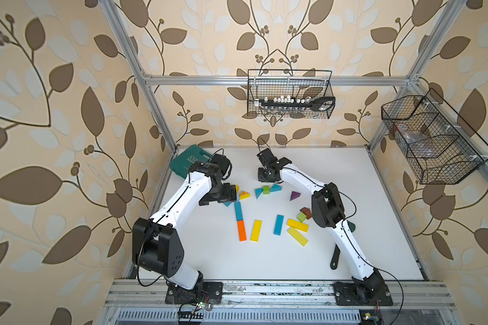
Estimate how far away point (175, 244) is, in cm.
44.4
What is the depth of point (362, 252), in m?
0.67
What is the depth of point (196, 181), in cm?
55.6
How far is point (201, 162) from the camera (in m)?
0.61
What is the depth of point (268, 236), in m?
0.89
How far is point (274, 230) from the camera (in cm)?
91.0
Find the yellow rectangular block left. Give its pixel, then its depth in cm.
(256, 230), 90.4 cm
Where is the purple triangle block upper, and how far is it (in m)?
(293, 195), 0.994 m
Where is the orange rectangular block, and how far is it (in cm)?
(241, 232), 90.1 cm
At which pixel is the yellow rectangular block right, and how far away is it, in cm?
(291, 223), 93.0 cm
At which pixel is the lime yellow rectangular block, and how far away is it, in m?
(291, 230), 0.901 m
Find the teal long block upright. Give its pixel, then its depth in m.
(279, 221), 0.932 m
